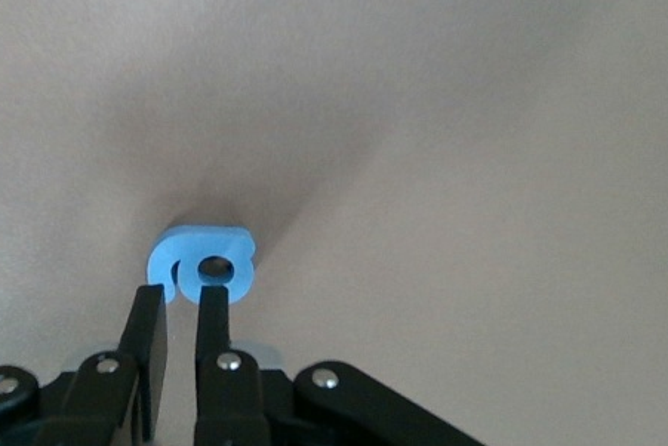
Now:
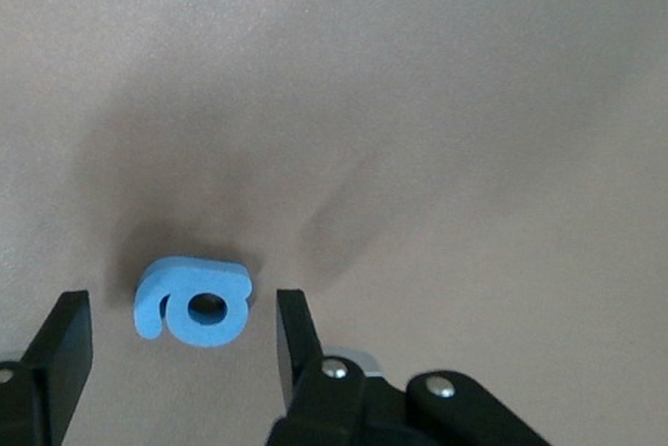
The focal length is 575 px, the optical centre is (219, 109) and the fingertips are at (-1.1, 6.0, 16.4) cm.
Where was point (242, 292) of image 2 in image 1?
[246, 253]
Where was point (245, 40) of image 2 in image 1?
[227, 18]
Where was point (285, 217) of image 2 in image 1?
[280, 180]
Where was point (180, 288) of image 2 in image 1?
[189, 253]
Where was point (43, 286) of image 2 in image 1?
[62, 264]
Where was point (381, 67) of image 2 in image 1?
[356, 32]
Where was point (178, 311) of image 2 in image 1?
[189, 276]
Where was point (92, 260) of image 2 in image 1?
[105, 235]
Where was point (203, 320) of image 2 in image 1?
[213, 282]
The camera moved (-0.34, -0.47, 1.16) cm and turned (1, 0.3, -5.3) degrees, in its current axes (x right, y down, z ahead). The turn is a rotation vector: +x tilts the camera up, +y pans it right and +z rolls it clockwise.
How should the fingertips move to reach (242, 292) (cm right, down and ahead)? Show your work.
In image 1: (246, 253)
Lens distortion: small
Without the rotation = (246, 253) rotated by (-1, -0.3, 5.3) degrees = (229, 265)
Parallax in y = 265 - 292 = -27 px
Pixels from centre = 265 - 109 = 156 px
Depth = (focal length × move down - pixels from centre × move ahead) / parallax = (575 × (-0.47) - 156 × 1.16) / (-27) = (-270.25 - 180.96) / (-27) = -451.21 / (-27) = 16.7 cm
Right of the camera = (x - centre x) × depth / focal length = (242 - 219) × 16.7 / 575 = 0.7 cm
Down from the camera = (y - centre y) × depth / focal length = (292 - 109) × 16.7 / 575 = 5.3 cm
Offset = (right, down, depth) - fingertips = (0.7, 5.3, 16.7) - (-1.1, 6.0, 16.4) = (1.8, -0.7, 0.3) cm
Would closing now pinch that exact spot? yes
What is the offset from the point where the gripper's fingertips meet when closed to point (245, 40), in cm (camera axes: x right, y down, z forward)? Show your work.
In image 1: (227, 18)
Lens distortion: small
Without the rotation = (227, 18) rotated by (-1, -0.3, 5.3) degrees = (232, 29)
Parallax in x = 232 - 245 = -13 px
Pixels from centre = 232 - 219 = 13 px
Depth = (focal length × move right - pixels from centre × move ahead) / parallax = (575 × (-0.34) - 13 × 1.16) / (-13) = (-195.5 - 15.08) / (-13) = -210.58 / (-13) = 16.2 cm
Right of the camera = (x - centre x) × depth / focal length = (245 - 219) × 16.2 / 575 = 0.7 cm
Down from the camera = (y - centre y) × depth / focal length = (40 - 109) × 16.2 / 575 = -1.9 cm
Offset = (right, down, depth) - fingertips = (0.7, -1.9, 16.2) - (-1.1, 6.0, 16.4) = (1.8, -7.9, -0.2) cm
Would closing now pinch that exact spot? no
